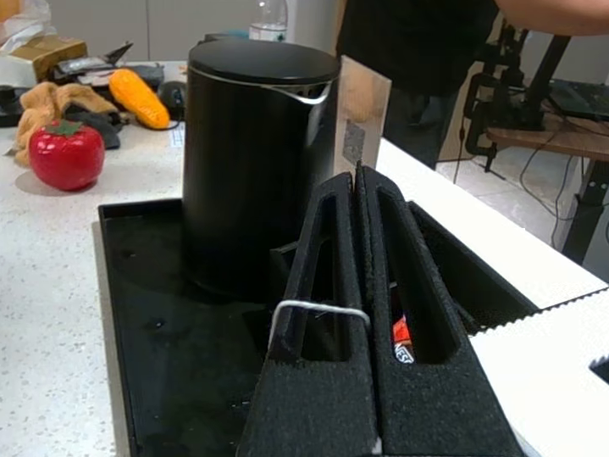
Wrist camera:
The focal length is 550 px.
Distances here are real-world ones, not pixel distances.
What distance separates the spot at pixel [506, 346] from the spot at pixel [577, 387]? 2.6 centimetres
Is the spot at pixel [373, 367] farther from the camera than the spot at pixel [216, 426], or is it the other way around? the spot at pixel [216, 426]
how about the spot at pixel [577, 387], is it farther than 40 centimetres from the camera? no
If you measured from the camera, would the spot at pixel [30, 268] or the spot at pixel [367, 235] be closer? the spot at pixel [367, 235]
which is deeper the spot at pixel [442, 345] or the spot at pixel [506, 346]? the spot at pixel [506, 346]
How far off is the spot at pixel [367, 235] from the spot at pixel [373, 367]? 3.0 centimetres
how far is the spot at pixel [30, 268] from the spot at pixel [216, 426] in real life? 24.4 centimetres
